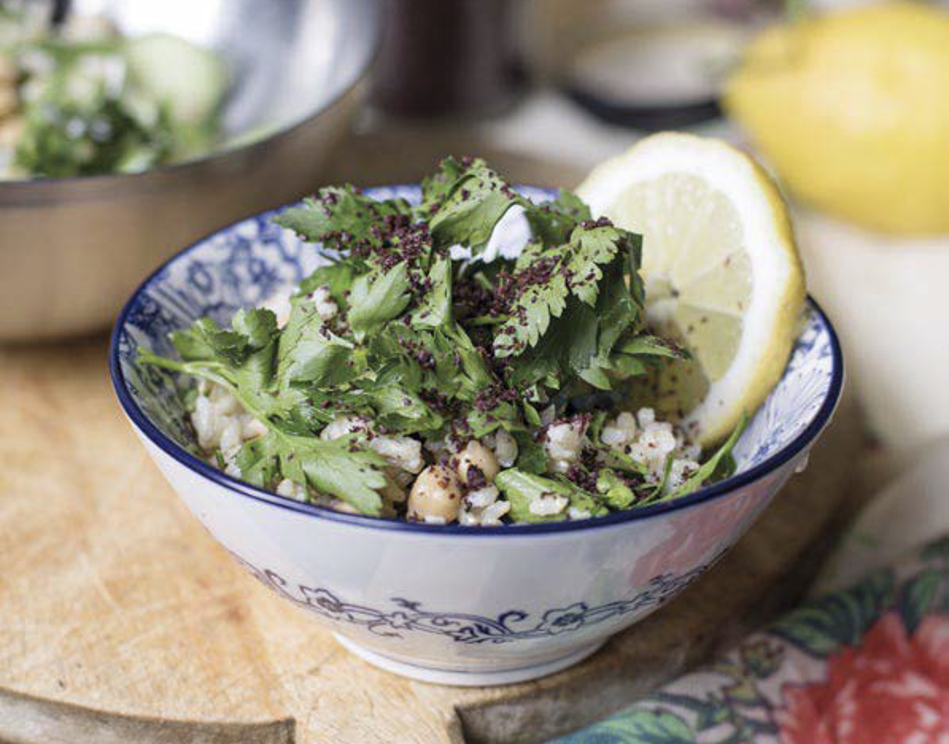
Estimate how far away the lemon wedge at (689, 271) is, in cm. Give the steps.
Opposite edges: (635, 143), (762, 405)
Actual size ≈ 5.9 cm
Apparent size = √((762 - 635)² + (405 - 143)²) = 291 px
Focal length ≈ 1690 px
Depth = focal length · actual size / apparent size = 1690 · 5.9 / 291 = 34.3 cm
